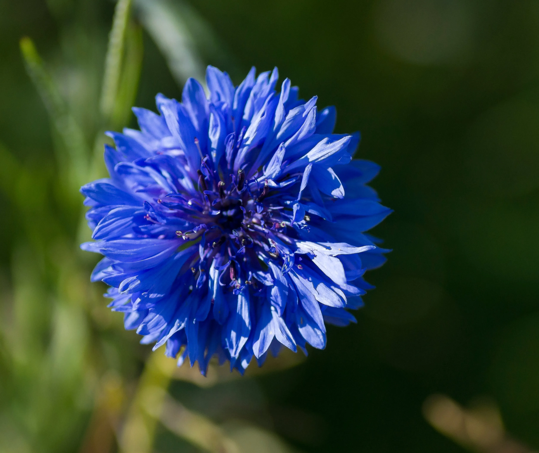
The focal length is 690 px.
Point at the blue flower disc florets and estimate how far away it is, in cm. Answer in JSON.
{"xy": [234, 221], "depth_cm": 9.4}
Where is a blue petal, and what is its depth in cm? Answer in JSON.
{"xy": [238, 326], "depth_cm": 9.0}
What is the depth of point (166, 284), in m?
0.09
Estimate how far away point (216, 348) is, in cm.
9.4
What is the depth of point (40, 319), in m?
0.13
